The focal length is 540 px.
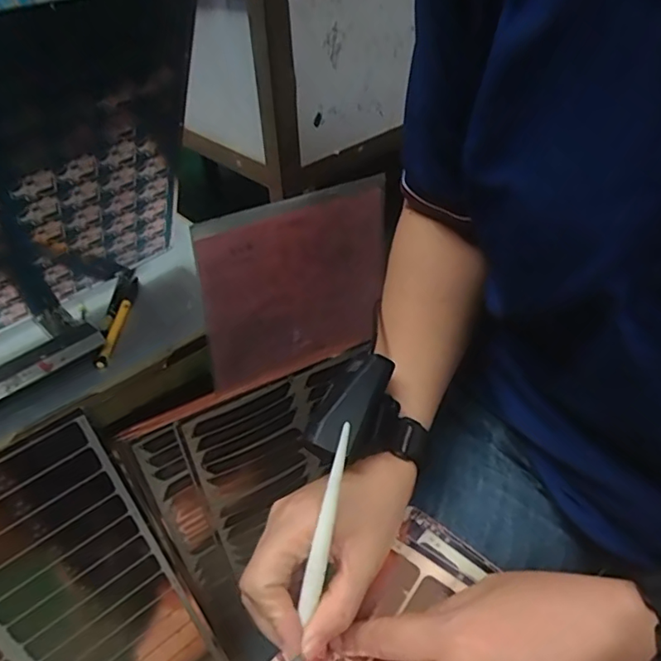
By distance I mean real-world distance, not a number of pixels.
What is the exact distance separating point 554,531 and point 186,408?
368 millimetres

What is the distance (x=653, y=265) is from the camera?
0.22m

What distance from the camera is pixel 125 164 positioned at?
0.47 meters

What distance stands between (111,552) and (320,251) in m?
0.37

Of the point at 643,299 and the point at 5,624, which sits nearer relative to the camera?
the point at 643,299

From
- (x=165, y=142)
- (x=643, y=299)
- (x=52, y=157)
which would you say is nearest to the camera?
(x=643, y=299)

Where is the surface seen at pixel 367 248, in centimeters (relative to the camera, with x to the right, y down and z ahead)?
(4.0, -8.9, 59.5)

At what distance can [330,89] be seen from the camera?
530mm

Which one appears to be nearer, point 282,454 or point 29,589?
point 29,589

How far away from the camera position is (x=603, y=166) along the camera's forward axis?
0.22 metres

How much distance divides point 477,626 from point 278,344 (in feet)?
1.25

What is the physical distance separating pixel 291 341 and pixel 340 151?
210 millimetres

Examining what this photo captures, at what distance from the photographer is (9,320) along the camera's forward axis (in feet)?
1.68

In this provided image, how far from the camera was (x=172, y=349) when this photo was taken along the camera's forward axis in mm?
519

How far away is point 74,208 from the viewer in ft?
1.51

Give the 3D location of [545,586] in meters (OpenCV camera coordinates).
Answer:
(0.103, 0.123, 0.260)

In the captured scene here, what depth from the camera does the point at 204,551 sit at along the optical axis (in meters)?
0.68

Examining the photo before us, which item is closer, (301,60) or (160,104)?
(160,104)

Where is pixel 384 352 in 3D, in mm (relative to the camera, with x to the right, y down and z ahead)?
(37, 15, 367)

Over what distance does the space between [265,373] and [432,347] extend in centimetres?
26.9

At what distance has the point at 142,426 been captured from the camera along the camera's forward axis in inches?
21.71

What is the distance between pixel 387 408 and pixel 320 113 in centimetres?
33.1

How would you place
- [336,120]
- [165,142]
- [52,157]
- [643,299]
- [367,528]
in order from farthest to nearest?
[336,120] > [165,142] > [52,157] > [367,528] > [643,299]
